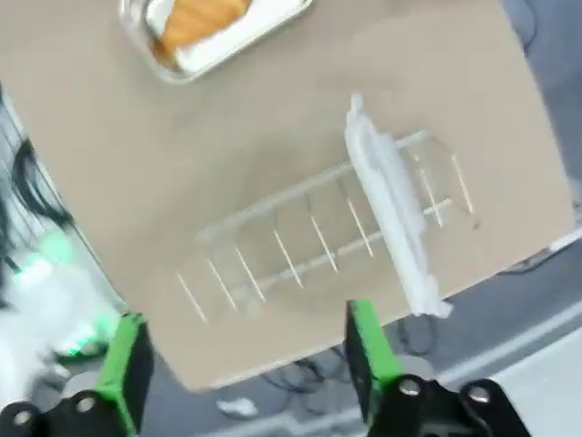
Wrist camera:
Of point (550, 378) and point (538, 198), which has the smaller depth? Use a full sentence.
Between point (538, 198) and point (550, 378), the nearer to the camera turns out to be point (538, 198).
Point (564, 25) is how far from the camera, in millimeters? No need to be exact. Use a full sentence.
Judging by eye, point (564, 25) is 1236 millimetres from the camera.
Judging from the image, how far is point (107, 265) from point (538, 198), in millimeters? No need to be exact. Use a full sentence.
Point (107, 265) and point (538, 198) are 564 millimetres apart.
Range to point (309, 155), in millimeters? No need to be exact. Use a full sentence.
The distance between the lens and point (309, 155) is 484 millimetres.
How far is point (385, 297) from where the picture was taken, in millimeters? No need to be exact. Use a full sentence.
Looking through the camera, point (385, 297) is about 520 millimetres away.
